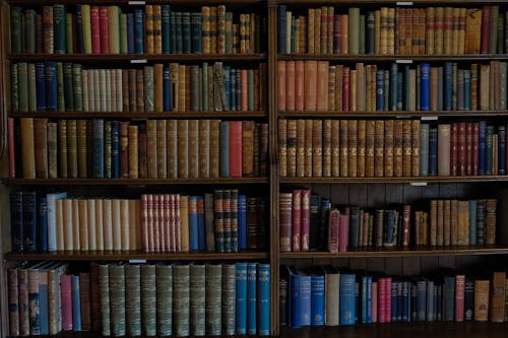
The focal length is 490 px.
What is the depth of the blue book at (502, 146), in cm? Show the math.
Edges: (503, 125), (502, 174)
Real size ≈ 26.1 cm
Size in the image = √((503 - 502)² + (174 - 125)²) = 49 px
Distance from the camera = focal length × real size / size in the image = 490 × 26.1 / 49 = 261.0 cm
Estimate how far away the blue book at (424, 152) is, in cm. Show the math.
Edges: (424, 123), (423, 176)
Real size ≈ 27.8 cm
Size in the image = √((424 - 423)² + (176 - 123)²) = 53 px
Distance from the camera = focal length × real size / size in the image = 490 × 27.8 / 53 = 257.0 cm
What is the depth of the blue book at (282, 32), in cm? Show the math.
Edges: (282, 4), (282, 53)
Real size ≈ 24.9 cm
Size in the image = 53 - 4 = 49 px
Distance from the camera = focal length × real size / size in the image = 490 × 24.9 / 49 = 249.0 cm
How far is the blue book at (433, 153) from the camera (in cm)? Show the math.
Edges: (433, 125), (433, 175)
Real size ≈ 26.5 cm
Size in the image = 175 - 125 = 50 px
Distance from the camera = focal length × real size / size in the image = 490 × 26.5 / 50 = 259.7 cm
